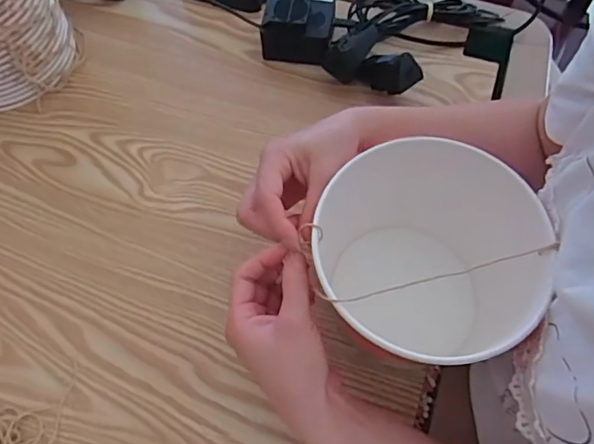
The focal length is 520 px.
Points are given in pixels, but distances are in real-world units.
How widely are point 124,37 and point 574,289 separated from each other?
21.57 inches

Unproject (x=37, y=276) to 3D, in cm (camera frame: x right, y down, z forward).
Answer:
(-24.5, 5.1, 48.9)

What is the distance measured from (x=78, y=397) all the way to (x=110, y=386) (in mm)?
27

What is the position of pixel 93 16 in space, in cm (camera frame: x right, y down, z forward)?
(-25.3, -25.5, 63.4)

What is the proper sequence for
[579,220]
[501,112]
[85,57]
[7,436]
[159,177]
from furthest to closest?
[85,57] > [159,177] > [501,112] > [7,436] > [579,220]

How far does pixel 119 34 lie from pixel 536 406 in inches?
22.81

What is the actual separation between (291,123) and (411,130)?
0.540 feet

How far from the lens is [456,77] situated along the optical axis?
1.935 feet

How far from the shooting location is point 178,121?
1.855 feet

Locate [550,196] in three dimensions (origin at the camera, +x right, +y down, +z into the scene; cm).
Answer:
(17.8, -1.8, 36.9)

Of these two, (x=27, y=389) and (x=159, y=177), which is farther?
(x=159, y=177)

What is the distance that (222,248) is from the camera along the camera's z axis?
0.500m

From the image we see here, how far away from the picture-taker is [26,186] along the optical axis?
531 millimetres

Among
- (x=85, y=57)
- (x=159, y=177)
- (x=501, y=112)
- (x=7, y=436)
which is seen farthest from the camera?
(x=85, y=57)

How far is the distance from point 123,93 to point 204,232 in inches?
7.93

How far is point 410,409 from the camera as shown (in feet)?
1.453

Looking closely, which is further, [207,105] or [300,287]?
[207,105]

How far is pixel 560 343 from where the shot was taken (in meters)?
0.318

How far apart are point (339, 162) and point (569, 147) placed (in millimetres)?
165

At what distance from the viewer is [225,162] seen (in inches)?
21.37

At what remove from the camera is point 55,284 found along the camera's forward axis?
48.5cm

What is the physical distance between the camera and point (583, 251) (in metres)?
0.317

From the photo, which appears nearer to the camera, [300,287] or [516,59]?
[300,287]
